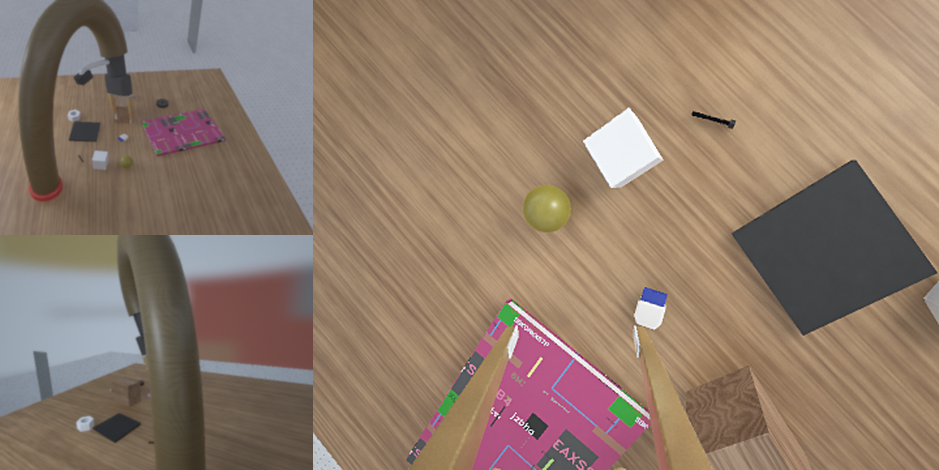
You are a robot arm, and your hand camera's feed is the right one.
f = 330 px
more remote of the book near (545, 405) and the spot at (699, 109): The book near (545, 405).
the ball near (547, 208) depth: 0.251 metres.
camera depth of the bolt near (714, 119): 0.251 metres.
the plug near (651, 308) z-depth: 0.276 metres.
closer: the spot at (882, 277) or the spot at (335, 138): The spot at (882, 277).
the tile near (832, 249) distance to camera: 0.249 metres.
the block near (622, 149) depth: 0.232 metres.
